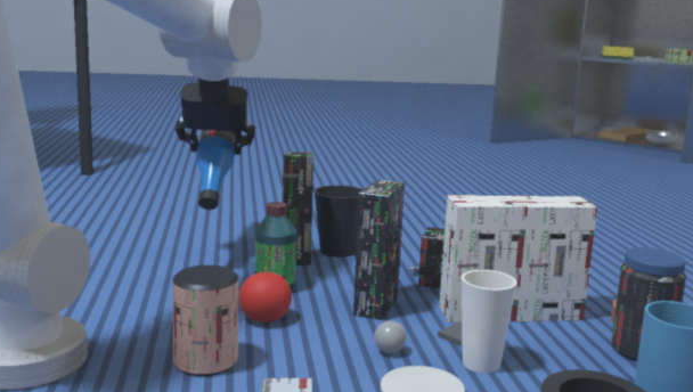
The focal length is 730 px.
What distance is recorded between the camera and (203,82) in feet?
3.488

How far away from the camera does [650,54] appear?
2650 mm

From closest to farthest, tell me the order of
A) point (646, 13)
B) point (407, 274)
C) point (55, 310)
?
point (55, 310)
point (407, 274)
point (646, 13)

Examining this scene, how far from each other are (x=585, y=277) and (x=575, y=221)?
8.5 centimetres

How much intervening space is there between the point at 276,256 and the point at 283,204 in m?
0.077

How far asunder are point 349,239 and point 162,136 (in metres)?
1.212

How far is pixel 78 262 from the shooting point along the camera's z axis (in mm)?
835

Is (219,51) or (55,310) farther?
(219,51)

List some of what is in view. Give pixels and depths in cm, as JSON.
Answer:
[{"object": "box", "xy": [377, 248], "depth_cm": 98.2}, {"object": "can", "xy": [205, 319], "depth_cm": 82.1}]

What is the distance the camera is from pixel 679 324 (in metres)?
0.826

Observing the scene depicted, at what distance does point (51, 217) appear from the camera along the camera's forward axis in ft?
4.638

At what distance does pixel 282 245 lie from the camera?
1.056 meters

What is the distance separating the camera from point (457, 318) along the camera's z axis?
39.51 inches

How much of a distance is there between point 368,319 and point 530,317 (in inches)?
8.94

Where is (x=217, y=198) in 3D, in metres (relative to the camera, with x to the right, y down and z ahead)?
(-0.197, 0.004, 1.119)

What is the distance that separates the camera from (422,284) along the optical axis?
1131mm

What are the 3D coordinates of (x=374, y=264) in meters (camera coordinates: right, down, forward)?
(0.038, 0.093, 0.989)
